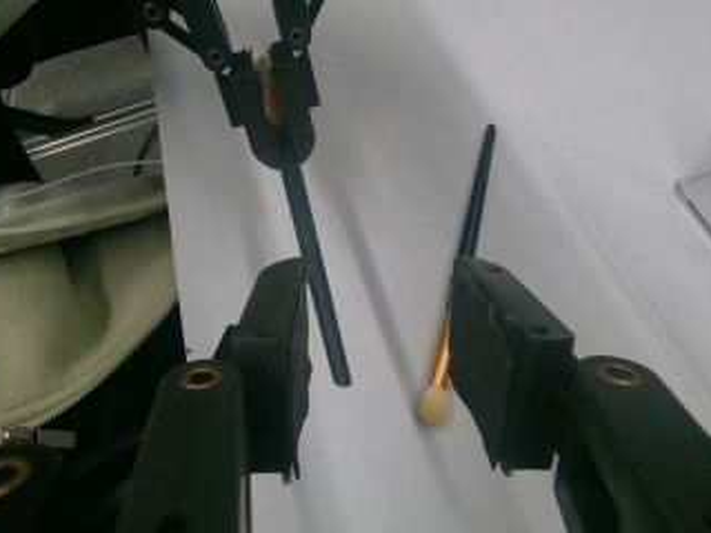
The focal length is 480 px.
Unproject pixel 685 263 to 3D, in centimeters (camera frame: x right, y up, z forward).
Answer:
(14.3, 0.1, 21.4)

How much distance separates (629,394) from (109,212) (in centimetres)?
29.7

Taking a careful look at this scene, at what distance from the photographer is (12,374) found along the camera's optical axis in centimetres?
22.2

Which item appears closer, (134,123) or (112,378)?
(112,378)

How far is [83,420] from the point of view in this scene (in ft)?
0.760

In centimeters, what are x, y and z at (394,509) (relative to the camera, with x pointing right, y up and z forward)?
(1.5, -9.2, 18.2)

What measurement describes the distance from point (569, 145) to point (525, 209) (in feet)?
0.153

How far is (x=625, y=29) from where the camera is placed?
11.19 inches

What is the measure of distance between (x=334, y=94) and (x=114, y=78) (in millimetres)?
1431

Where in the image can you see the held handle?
(316,267)

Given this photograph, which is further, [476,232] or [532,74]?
[532,74]

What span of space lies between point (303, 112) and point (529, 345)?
0.135 m

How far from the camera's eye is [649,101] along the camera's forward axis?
0.258 m

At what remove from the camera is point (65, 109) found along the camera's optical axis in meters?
1.396

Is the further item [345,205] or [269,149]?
[345,205]

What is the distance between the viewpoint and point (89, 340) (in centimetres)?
25.8

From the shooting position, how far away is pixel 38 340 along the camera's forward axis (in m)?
0.238

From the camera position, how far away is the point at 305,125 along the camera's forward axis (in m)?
0.182
